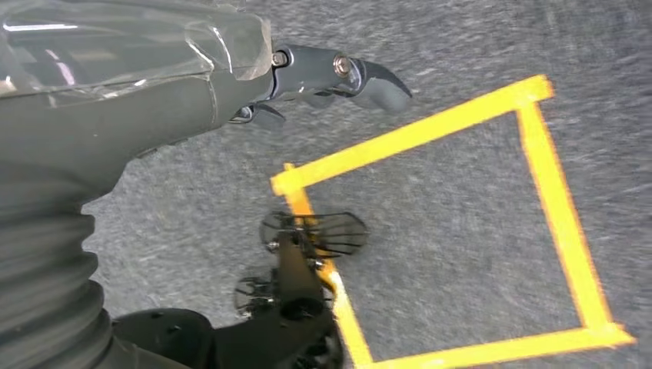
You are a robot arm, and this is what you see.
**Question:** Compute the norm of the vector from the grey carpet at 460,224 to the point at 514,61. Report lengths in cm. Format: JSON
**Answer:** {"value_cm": 9.9}

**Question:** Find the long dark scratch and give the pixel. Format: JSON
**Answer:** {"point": null}

